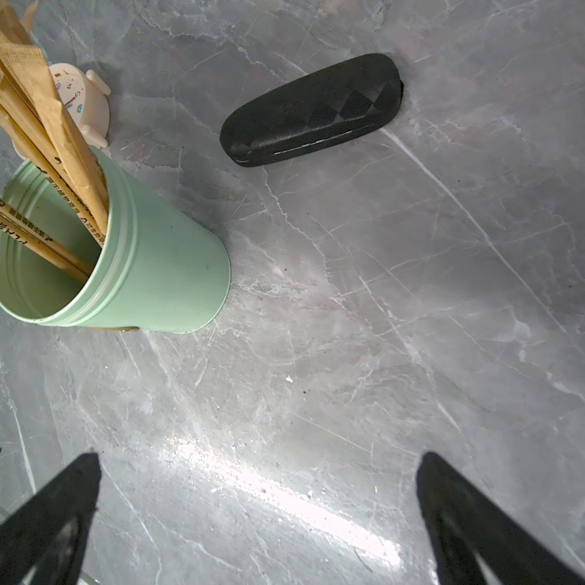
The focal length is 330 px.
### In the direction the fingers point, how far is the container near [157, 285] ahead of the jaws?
13.8 centimetres

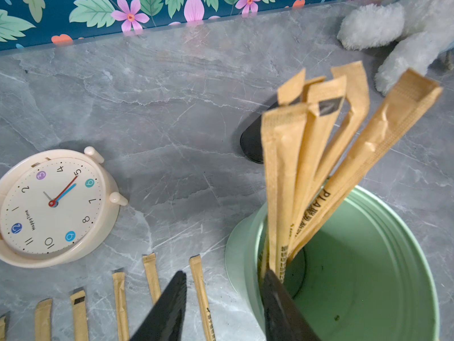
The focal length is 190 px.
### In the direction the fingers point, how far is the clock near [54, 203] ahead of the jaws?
11.7 centimetres

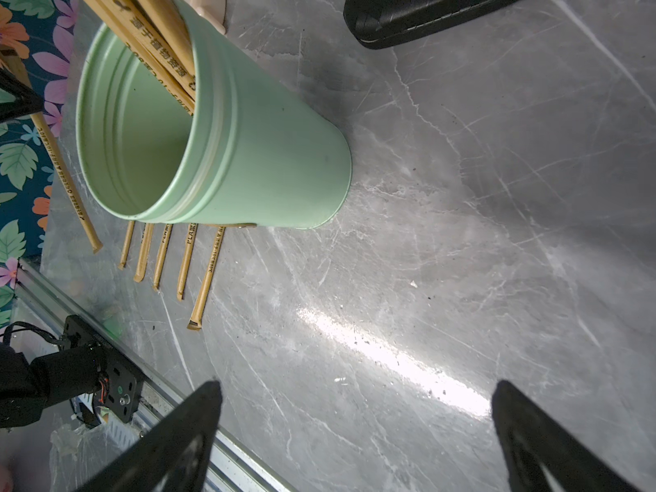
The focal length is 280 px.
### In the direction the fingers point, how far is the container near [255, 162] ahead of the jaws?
8.9 centimetres

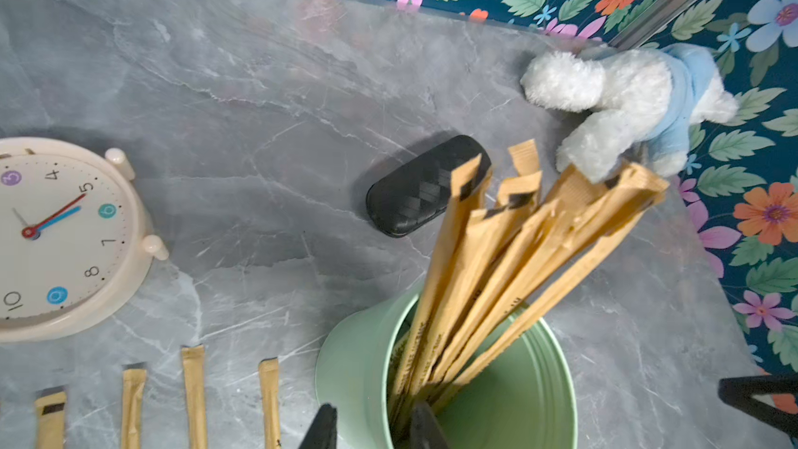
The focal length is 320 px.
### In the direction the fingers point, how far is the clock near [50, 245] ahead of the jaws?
12.2 centimetres

